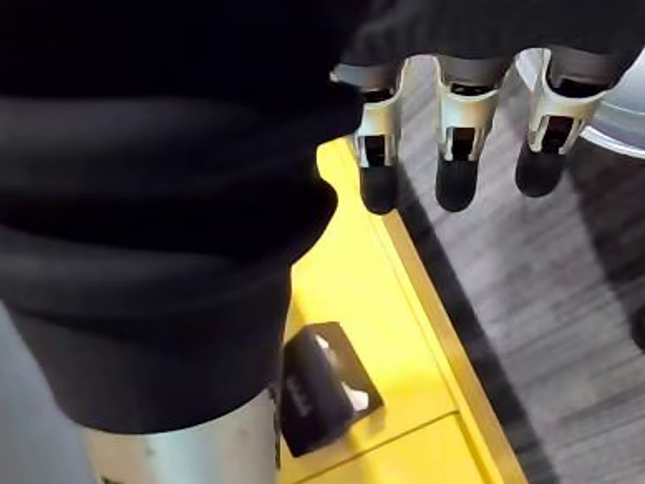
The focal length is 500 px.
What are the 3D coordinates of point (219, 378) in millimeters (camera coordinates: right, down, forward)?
(-13, 17, 62)

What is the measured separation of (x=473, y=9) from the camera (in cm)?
7.4

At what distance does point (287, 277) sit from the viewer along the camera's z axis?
67 millimetres

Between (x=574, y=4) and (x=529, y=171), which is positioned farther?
(x=529, y=171)

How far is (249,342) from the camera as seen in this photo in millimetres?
63

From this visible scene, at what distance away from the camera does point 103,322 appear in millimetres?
56

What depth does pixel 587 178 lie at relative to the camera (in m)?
0.598

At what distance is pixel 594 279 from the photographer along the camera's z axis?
0.576m

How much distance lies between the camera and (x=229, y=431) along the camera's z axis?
0.065m

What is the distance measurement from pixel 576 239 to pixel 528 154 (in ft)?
1.650

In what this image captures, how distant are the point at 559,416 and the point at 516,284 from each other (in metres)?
0.178

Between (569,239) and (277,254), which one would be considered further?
(569,239)

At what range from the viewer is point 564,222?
1.998 feet

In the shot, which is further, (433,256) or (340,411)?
(433,256)

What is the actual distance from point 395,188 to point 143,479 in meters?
0.139

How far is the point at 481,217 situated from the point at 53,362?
2.212 feet

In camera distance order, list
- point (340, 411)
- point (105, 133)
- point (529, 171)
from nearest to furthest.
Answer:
point (105, 133)
point (529, 171)
point (340, 411)

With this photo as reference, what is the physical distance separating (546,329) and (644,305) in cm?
11.5

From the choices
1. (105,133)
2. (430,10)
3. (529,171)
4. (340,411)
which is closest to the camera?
(105,133)

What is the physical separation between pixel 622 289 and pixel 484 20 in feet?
1.918

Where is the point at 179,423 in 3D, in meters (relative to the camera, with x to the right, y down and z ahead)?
(-0.017, 0.022, 0.062)

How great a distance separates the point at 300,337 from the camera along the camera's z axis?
1.871 feet

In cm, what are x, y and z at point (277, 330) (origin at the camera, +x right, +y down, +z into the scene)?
(-0.6, 1.2, 6.8)
